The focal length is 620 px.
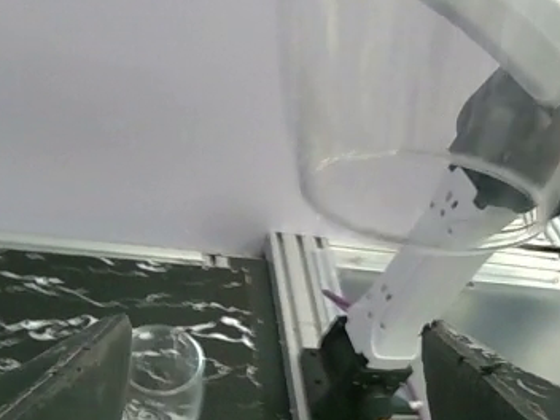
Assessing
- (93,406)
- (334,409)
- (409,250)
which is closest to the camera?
(93,406)

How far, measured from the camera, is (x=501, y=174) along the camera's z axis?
45.3 centimetres

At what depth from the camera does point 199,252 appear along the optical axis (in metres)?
0.88

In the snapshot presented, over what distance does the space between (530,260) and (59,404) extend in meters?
1.02

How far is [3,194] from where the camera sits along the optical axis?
79.8cm

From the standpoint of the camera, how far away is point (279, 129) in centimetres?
80.3

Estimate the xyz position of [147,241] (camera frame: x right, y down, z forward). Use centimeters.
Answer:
(-18.7, 4.4, 87.6)

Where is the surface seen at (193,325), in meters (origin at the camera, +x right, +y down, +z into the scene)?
(-0.104, 0.138, 0.737)

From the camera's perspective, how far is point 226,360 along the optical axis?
70.9 cm

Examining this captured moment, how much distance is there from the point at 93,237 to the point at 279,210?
0.854 ft

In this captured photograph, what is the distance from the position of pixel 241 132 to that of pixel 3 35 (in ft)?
0.95

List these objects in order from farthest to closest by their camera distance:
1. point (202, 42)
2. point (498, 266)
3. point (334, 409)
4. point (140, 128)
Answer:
1. point (498, 266)
2. point (140, 128)
3. point (202, 42)
4. point (334, 409)

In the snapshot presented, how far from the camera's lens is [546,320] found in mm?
908

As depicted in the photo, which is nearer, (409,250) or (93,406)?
(93,406)

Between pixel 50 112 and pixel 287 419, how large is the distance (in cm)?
44.9

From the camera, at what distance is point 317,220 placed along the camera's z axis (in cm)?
90.9

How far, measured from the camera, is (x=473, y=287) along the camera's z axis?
927 mm

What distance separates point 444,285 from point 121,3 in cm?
44.6

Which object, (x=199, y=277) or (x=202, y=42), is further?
(x=199, y=277)

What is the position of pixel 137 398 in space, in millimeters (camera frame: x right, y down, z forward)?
(-102, 136, 438)

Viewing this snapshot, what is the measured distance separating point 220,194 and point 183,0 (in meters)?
0.27

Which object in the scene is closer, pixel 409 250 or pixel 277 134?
pixel 409 250

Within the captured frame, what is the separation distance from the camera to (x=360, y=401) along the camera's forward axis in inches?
23.12
